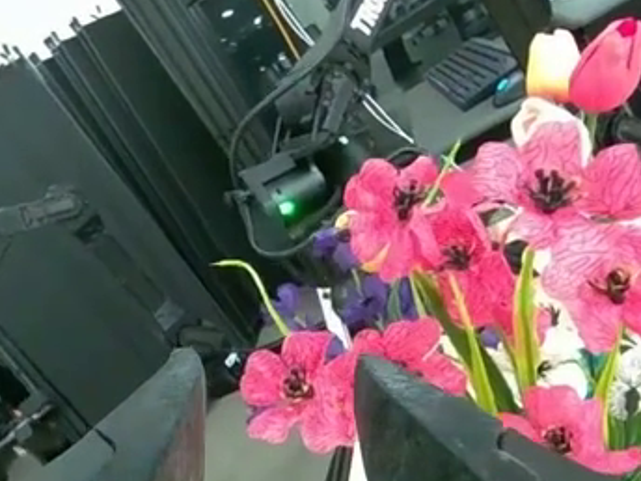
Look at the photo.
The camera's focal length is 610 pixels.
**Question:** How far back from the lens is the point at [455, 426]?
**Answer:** Somewhere near 0.078 m.

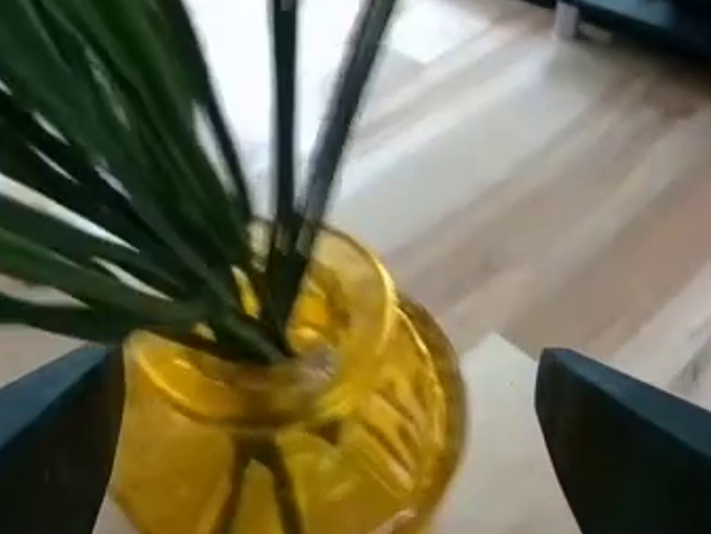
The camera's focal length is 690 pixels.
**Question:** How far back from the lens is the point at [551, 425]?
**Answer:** Somewhere near 0.106 m.

